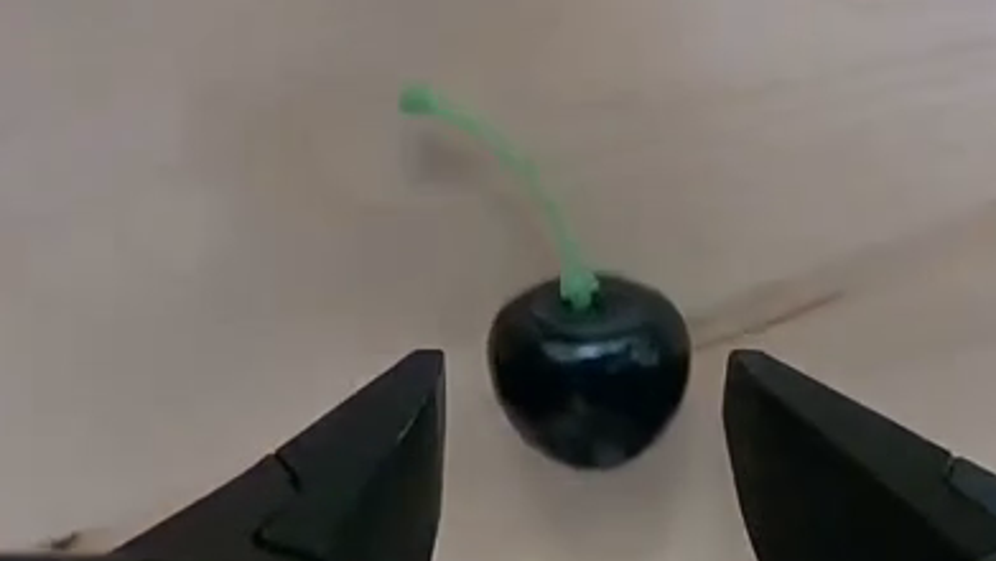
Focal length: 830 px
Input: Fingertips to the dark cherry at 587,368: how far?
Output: 0.007 meters
